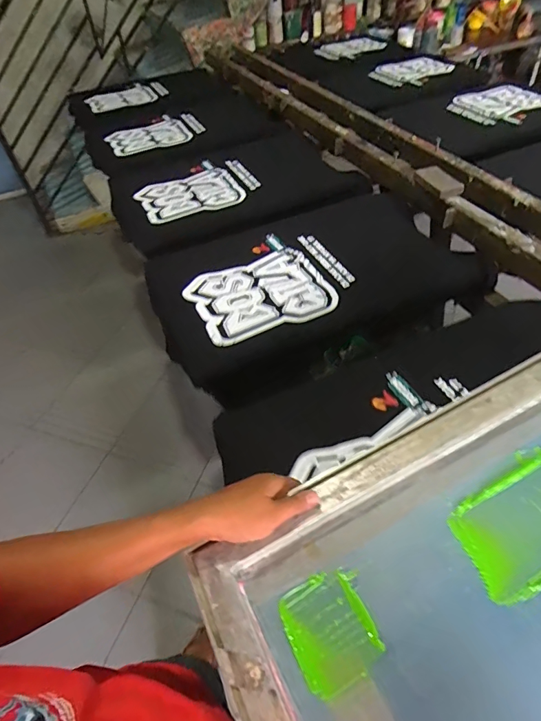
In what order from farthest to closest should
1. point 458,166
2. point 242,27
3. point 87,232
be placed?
point 87,232 → point 242,27 → point 458,166

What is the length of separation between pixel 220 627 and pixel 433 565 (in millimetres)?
218

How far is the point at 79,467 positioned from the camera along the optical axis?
66.95 inches

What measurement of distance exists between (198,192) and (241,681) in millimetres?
1067

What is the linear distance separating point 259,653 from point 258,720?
47mm

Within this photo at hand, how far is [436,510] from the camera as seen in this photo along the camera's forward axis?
462mm

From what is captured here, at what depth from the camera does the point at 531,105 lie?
4.585 feet

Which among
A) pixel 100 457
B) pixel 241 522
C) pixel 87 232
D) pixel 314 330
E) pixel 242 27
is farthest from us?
pixel 87 232

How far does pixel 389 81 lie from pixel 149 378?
1516 mm

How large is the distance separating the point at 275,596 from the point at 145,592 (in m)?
1.040

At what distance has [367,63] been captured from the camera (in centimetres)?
185.2

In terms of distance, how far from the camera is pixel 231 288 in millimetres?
877

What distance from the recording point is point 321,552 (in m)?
0.454

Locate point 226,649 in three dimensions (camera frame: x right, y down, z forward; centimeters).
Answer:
(-4.1, 26.4, 39.3)

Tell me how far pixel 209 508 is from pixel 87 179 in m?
2.484

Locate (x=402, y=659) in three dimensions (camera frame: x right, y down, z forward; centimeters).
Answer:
(12.1, 27.3, 39.2)

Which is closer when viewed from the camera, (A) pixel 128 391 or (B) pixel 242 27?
(A) pixel 128 391

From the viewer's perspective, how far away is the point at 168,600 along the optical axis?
50.59 inches

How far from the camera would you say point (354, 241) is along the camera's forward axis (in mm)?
1134

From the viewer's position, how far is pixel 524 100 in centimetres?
141.8

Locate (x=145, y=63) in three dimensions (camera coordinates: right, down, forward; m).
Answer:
(-0.698, -1.659, 2.397)

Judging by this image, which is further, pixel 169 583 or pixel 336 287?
pixel 169 583

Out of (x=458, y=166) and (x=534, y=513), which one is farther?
(x=458, y=166)
